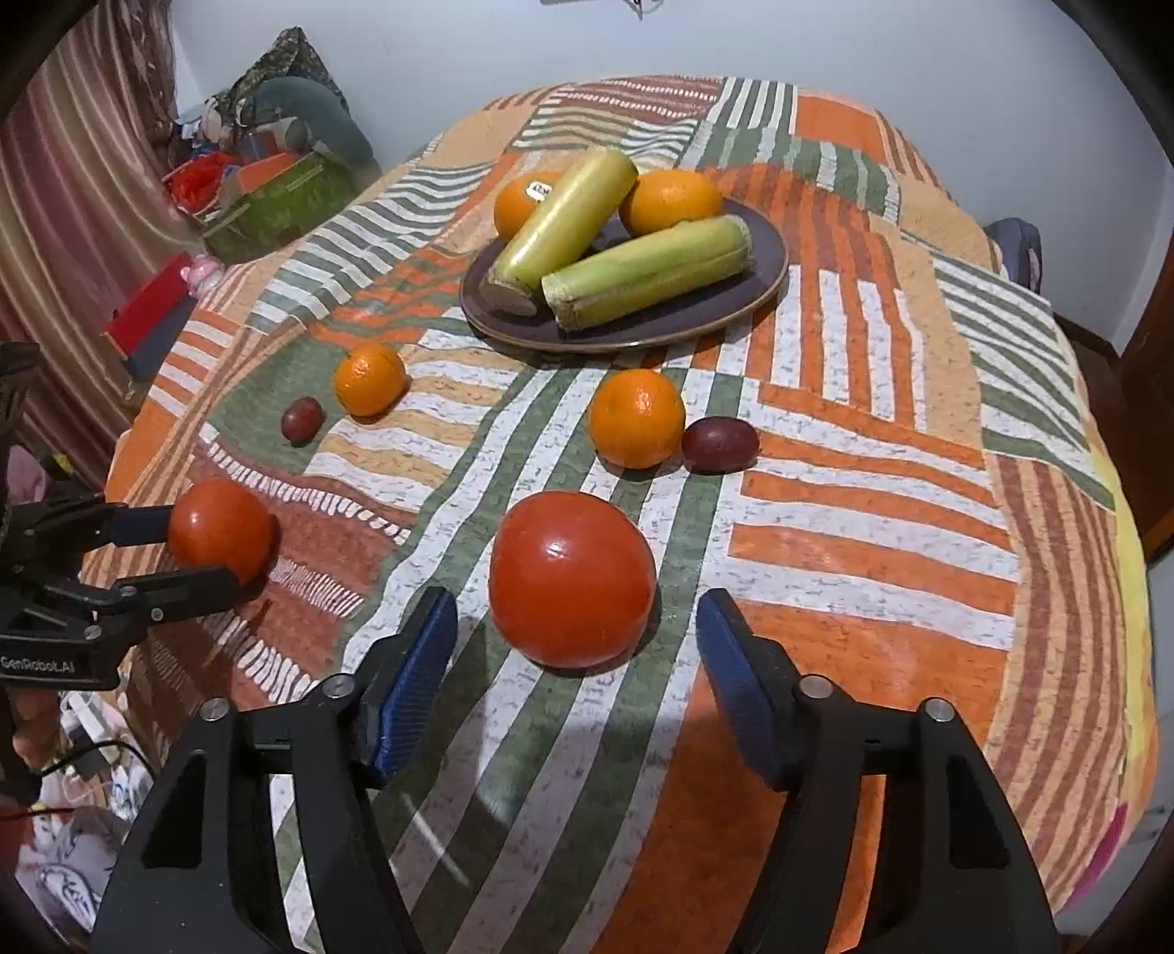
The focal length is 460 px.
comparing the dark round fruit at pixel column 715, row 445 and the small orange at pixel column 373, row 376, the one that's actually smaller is the dark round fruit.
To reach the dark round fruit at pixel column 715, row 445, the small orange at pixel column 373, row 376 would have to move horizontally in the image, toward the right.
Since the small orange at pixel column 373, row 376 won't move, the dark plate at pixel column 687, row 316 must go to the left in the image to meet it.
